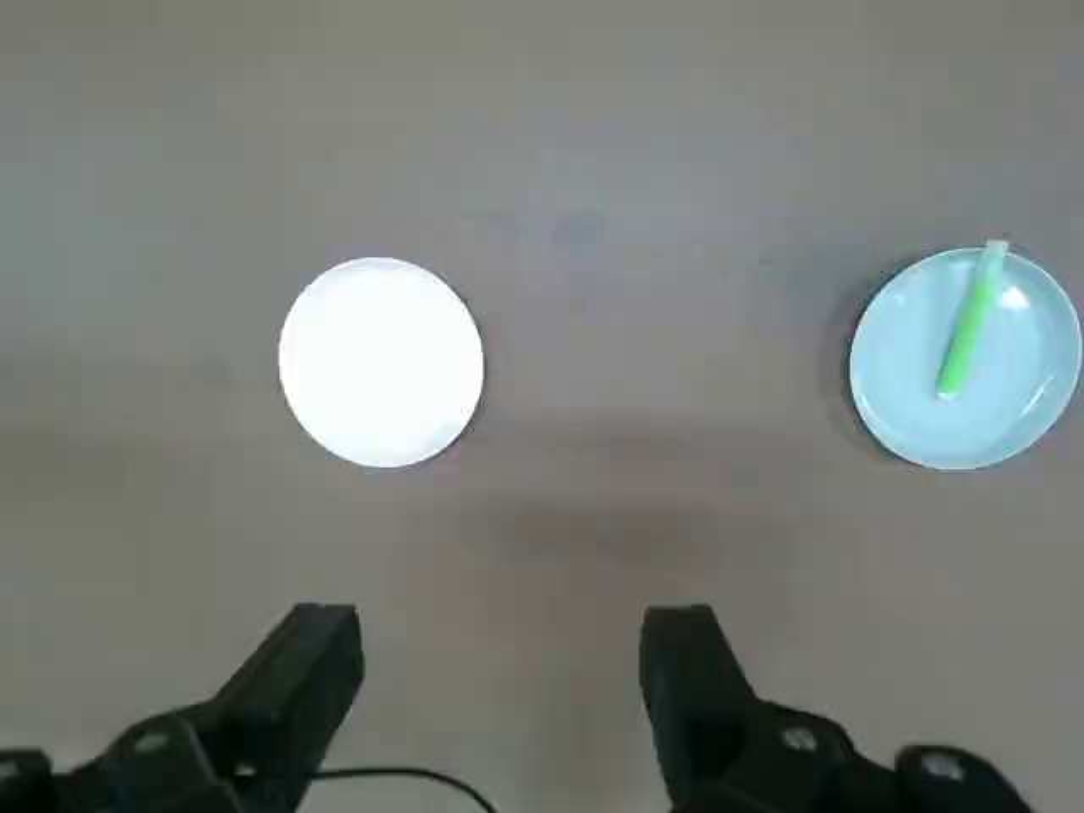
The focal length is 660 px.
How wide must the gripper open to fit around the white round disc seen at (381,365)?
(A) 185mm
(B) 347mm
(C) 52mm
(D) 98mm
(A)
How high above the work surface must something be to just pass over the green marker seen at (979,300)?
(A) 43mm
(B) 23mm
(B)
